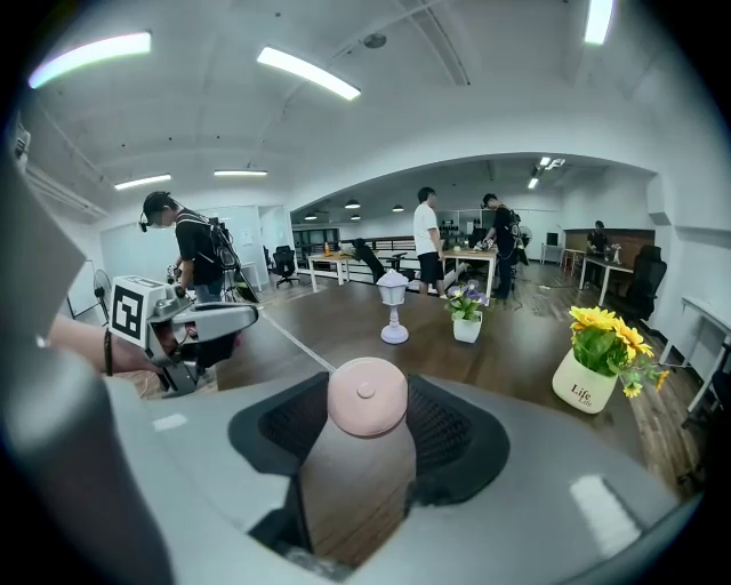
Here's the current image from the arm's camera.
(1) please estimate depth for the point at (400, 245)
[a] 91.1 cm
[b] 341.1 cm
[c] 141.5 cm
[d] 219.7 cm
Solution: [b]
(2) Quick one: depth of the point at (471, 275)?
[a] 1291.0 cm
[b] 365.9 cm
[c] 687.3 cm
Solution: [b]
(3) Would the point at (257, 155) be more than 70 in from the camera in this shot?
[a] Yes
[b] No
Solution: [a]
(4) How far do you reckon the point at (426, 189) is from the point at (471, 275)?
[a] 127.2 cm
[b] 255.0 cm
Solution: [b]
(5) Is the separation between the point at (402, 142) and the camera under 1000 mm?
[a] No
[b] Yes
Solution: [a]
